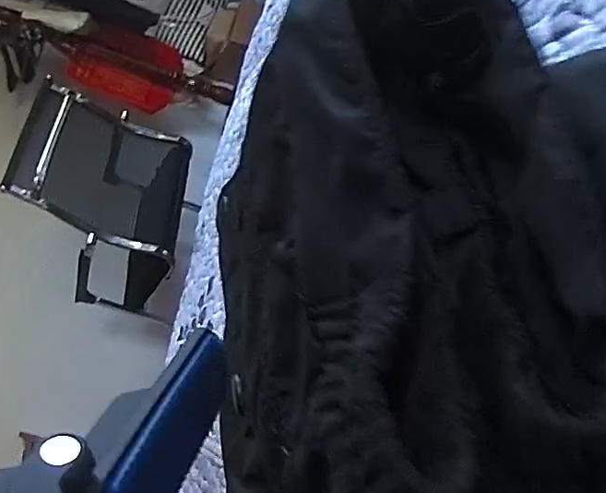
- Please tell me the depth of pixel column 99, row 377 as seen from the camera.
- Around 209.5 cm.
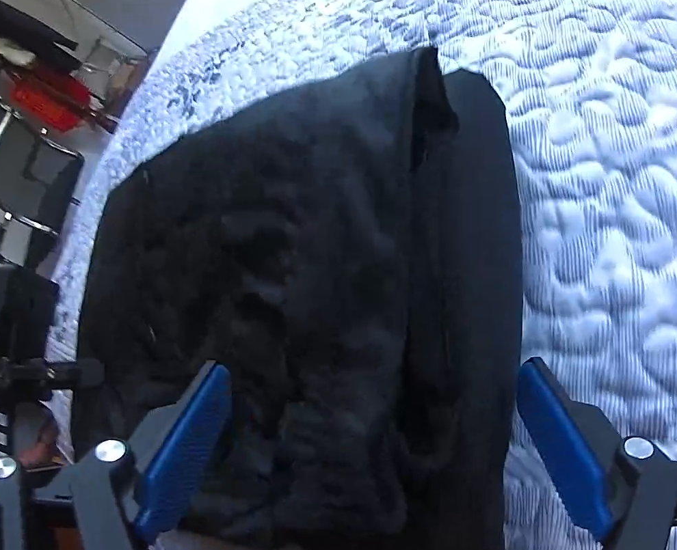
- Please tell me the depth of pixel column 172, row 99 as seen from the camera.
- Around 61.3 cm.
